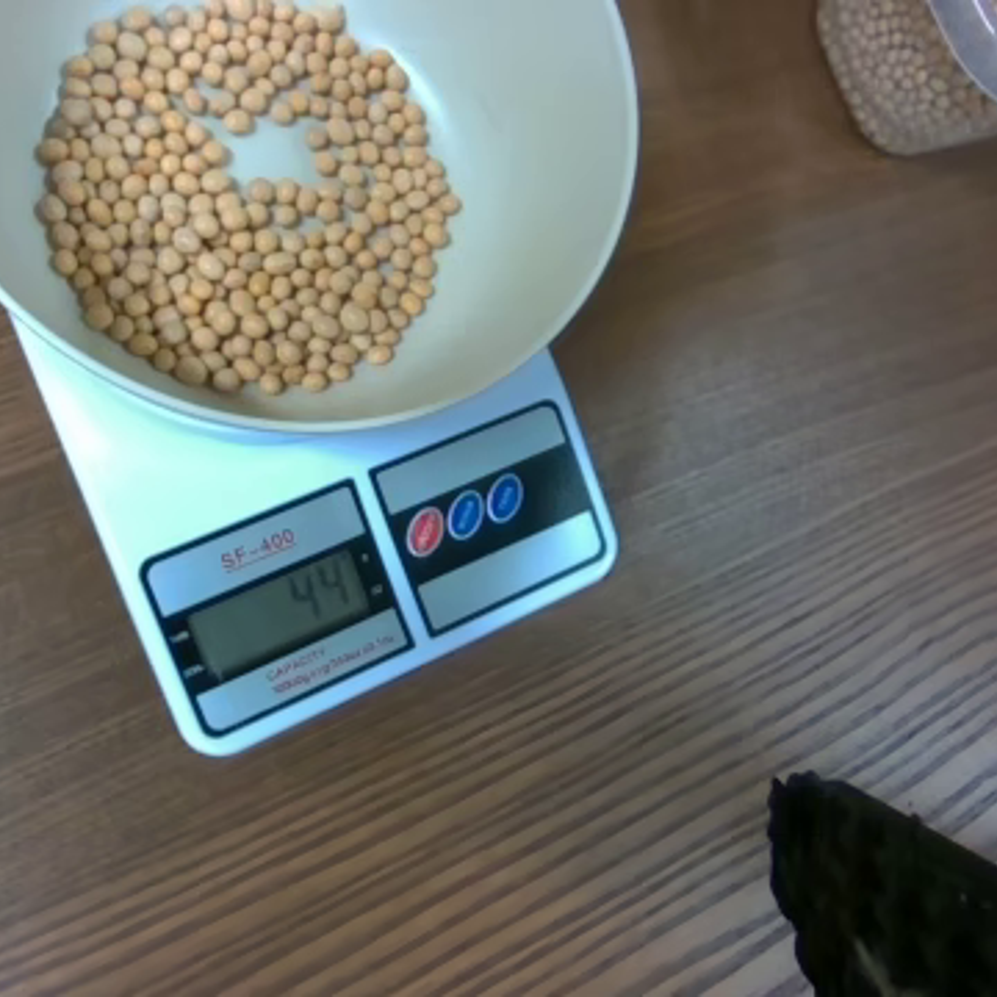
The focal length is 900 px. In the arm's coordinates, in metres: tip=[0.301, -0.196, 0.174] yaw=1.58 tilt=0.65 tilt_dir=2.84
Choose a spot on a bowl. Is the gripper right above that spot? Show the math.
Bowl: at (544, 195)
Going straight down, the gripper lands at: (240, 708)
Error right in the image ≈ 0.071 m
Error up in the image ≈ 0.137 m
Image right, in the arm's axes = (cos(yaw), sin(yaw)) = (cos(1.58), sin(1.58)) = (-0.009, 1.000)
Image up, in the arm's axes = (-sin(yaw), cos(yaw)) = (-1.000, -0.009)
Move = error right × image right + error up × image up = 0.071 × (-0.009, 1.000) + 0.137 × (-1.000, -0.009) = (-0.138, 0.070) m
New position = tip + move = (0.301, -0.196) + (-0.138, 0.070) = (0.163, -0.126) m
Length of the move = √((-0.138)² + 0.070²) = 0.155 m
Lined up (within 0.02 m)? 0.155 ≥ 0.02, so no
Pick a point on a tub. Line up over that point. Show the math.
Tub: at (931, 84)
Going straight down, the gripper lands at: (240, 708)
Error right in the image ≈ 0.237 m
Error up in the image ≈ 0.219 m
Image right, in the arm's axes = (cos(yaw), sin(yaw)) = (cos(1.58), sin(1.58)) = (-0.009, 1.000)
Image up, in the arm's axes = (-sin(yaw), cos(yaw)) = (-1.000, -0.009)
Move = error right × image right + error up × image up = 0.237 × (-0.009, 1.000) + 0.219 × (-1.000, -0.009) = (-0.221, 0.235) m
New position = tip + move = (0.301, -0.196) + (-0.221, 0.235) = (0.080, 0.039) m
Length of the move = √((-0.221)² + 0.235²) = 0.323 m
Lined up already (within 0.02 m)? 0.323 ≥ 0.02, so no
